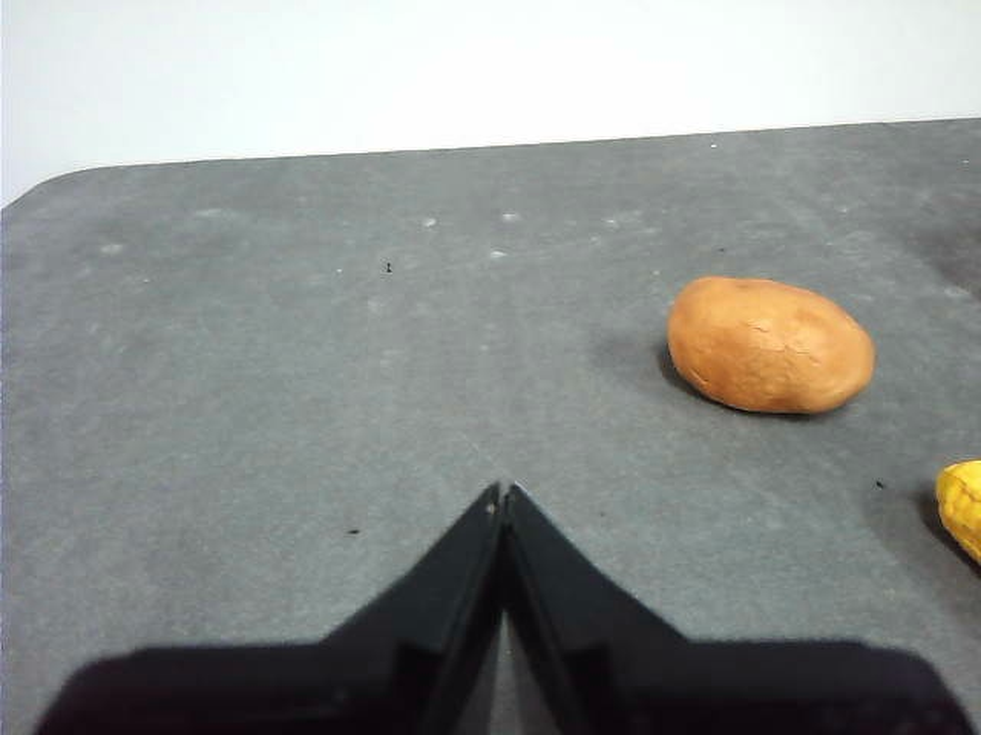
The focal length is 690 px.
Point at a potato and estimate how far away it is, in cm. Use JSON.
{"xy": [768, 345], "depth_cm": 30.5}
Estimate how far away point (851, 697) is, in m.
0.052
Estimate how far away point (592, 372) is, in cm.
36.4
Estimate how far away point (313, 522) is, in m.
0.280
